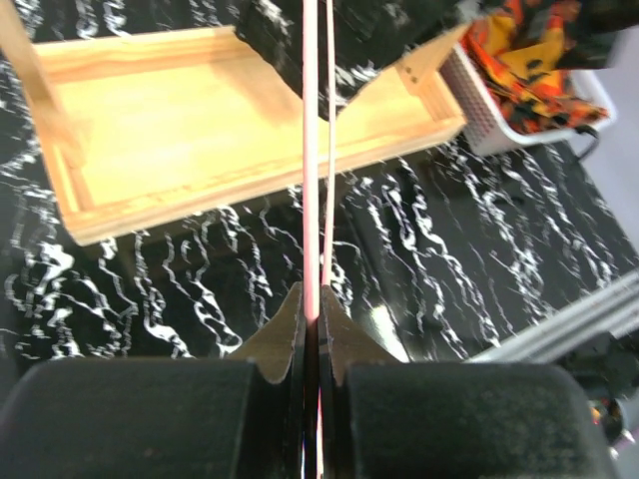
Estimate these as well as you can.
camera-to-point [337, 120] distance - 59.9 centimetres.
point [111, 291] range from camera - 42.8 centimetres.
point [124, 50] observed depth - 48.8 centimetres.
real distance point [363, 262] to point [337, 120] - 22.9 centimetres.
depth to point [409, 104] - 65.4 centimetres.
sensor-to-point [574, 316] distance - 60.5 centimetres.
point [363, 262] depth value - 53.1 centimetres.
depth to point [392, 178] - 59.6 centimetres.
